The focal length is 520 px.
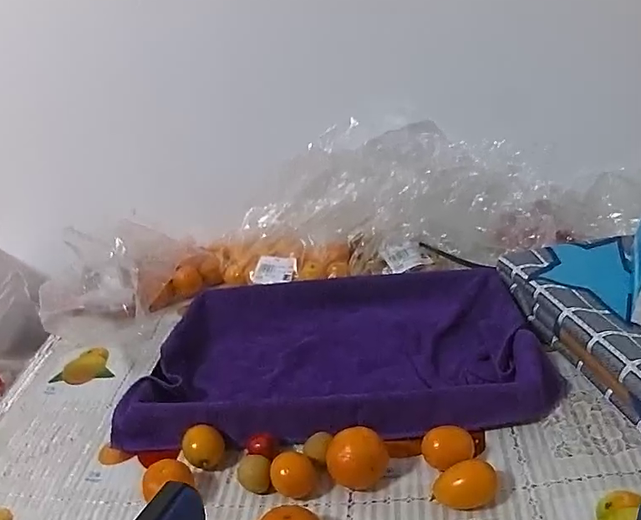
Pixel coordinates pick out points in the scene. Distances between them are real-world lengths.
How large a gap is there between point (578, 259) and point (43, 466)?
571 mm

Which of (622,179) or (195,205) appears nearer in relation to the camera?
(622,179)

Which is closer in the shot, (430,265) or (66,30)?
(430,265)

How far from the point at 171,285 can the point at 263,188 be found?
17.7 centimetres

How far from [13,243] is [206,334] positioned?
1.642 ft

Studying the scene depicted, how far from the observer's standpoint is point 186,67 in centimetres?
65.6

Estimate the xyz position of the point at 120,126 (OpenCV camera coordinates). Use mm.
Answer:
(-294, -199, 695)

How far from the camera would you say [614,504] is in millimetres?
264

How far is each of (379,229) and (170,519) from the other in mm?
557

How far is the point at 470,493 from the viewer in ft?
0.94

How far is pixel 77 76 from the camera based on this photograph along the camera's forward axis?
2.198 ft

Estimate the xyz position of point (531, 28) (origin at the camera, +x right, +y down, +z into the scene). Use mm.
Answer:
(255, -312, 584)

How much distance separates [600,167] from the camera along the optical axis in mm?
635

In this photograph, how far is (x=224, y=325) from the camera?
0.55 metres

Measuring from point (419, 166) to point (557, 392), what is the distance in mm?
358

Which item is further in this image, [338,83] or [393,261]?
[338,83]

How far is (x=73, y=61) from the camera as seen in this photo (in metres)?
0.66

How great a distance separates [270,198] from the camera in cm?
69.2

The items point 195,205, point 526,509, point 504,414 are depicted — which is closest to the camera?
point 526,509

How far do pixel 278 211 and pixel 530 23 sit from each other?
413 mm

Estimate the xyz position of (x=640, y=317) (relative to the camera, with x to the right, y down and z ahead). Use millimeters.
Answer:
(286, 45, 398)

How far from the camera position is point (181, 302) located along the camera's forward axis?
0.65 m

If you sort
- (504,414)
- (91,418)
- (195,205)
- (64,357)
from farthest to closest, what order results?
(195,205), (64,357), (91,418), (504,414)
